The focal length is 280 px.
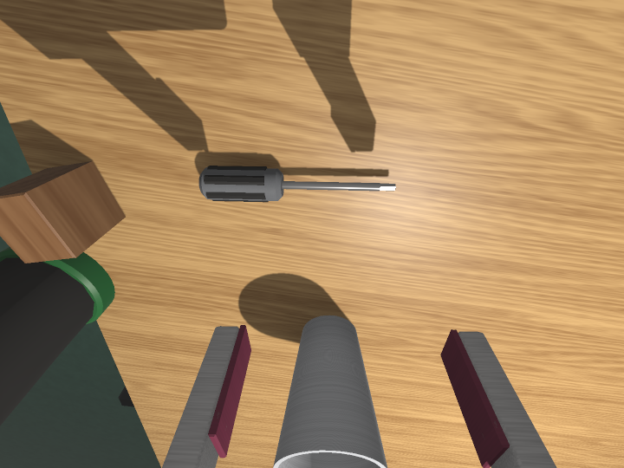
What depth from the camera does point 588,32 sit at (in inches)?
5.64

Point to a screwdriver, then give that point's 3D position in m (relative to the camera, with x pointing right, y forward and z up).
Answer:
(264, 184), at (-0.029, 0.175, 0.031)

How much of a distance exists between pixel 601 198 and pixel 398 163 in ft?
0.466

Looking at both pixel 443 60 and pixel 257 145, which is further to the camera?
pixel 257 145

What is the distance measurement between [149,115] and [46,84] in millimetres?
60

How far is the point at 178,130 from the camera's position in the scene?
18.0 cm

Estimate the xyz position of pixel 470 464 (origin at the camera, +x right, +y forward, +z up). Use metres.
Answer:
(0.248, 0.440, -0.361)

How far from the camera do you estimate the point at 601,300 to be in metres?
0.242

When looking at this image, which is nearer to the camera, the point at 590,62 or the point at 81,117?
the point at 590,62

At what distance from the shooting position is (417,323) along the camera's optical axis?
0.269 m

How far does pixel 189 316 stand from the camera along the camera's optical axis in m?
0.278

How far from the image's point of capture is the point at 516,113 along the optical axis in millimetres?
165

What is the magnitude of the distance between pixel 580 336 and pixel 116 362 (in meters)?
0.492

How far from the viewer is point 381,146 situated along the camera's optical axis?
0.587ft

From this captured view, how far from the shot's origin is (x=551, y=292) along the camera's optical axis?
239 mm

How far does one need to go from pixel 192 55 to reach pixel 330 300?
0.679 ft

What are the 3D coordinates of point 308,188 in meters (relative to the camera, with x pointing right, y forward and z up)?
(-0.003, 0.182, 0.030)

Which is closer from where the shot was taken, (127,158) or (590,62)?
(590,62)

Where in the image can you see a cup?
[329, 403]

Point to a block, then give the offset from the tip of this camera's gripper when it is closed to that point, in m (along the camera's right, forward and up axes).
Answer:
[57,212], offset (-0.164, 0.049, 0.056)
